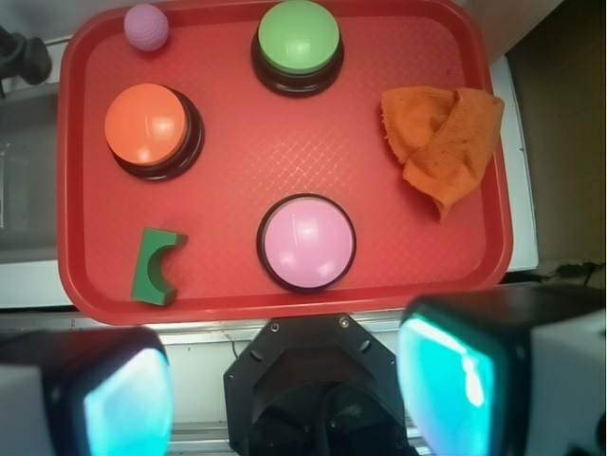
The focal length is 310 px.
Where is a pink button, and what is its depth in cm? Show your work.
Position in the image: (307, 243)
Edge pixels: (257, 243), (356, 243)
Span in the image = 356 - 257 = 99 px
Real span ≈ 8.2 cm
Depth = focal length * real span / span in the image = 310 * 8.2 / 99 = 25.7 cm
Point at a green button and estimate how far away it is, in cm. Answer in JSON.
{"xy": [299, 37], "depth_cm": 26.3}
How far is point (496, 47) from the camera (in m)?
0.27
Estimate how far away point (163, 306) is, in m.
0.28
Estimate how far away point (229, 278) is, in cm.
28.4
